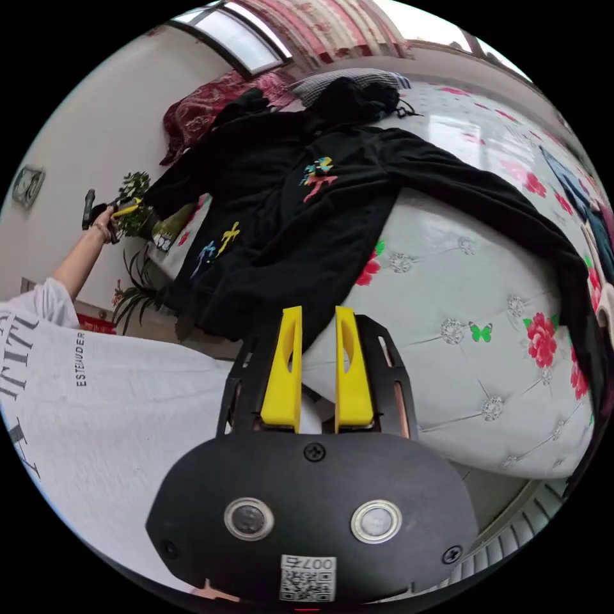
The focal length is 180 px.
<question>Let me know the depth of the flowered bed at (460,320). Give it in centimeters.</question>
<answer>18.8 cm</answer>
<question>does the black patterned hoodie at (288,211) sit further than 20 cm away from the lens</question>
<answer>yes</answer>
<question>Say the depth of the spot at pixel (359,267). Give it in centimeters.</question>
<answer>26.8 cm</answer>
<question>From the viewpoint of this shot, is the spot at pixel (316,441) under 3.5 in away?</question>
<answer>yes</answer>
